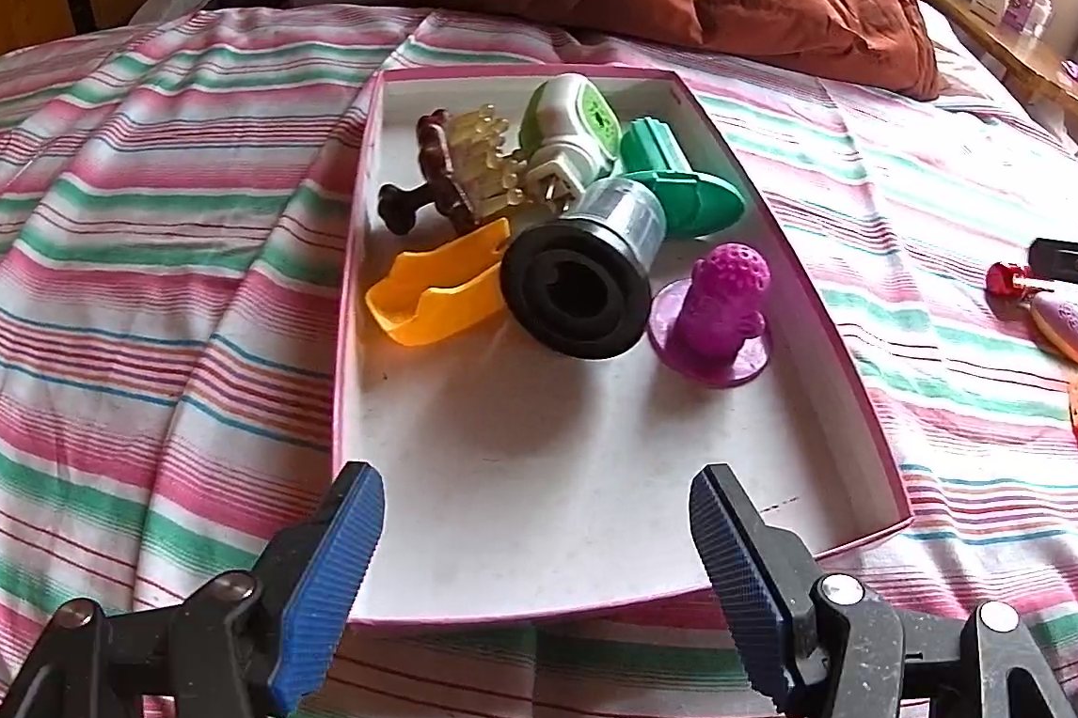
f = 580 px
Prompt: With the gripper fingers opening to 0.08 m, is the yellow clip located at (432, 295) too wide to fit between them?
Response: No.

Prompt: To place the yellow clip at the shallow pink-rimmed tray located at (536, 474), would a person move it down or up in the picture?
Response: Down.

